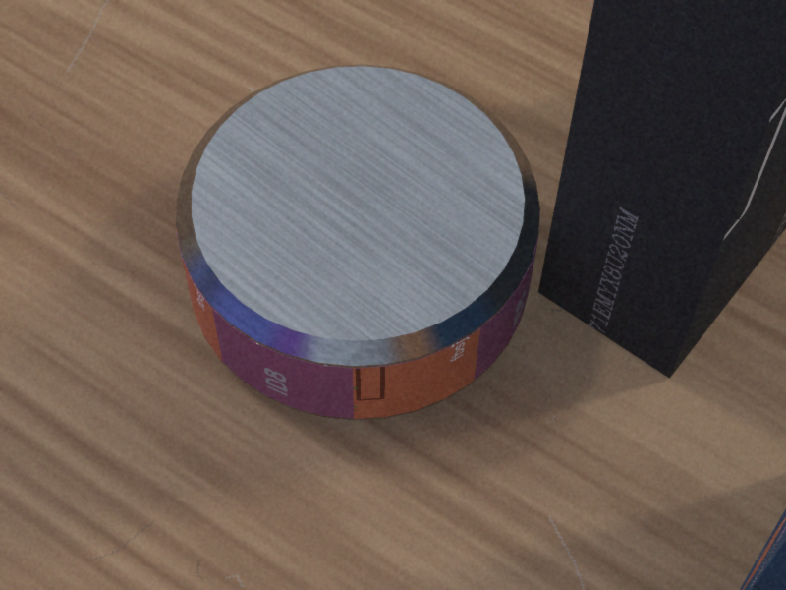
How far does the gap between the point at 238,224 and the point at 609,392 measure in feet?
0.320

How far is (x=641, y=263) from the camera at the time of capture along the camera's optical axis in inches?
12.30

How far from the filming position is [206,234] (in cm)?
31.8

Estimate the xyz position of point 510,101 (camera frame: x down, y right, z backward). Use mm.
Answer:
(-53, 32, -384)

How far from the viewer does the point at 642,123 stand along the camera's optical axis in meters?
0.278

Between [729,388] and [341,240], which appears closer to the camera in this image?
[341,240]

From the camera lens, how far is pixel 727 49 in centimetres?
24.8

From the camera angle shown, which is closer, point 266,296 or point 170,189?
point 266,296

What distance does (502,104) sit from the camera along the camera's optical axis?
38.3cm

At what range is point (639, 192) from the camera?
0.294 metres

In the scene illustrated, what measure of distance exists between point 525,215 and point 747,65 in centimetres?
8.5

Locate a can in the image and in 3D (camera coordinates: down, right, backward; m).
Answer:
(358, 240), at (-0.012, -0.008, -0.318)

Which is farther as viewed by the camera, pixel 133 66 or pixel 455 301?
pixel 133 66

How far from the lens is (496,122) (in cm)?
33.8

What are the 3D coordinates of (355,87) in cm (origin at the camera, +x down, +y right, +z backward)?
(-5.0, -0.9, -34.1)

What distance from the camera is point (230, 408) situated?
0.335m

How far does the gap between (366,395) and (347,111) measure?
69 mm
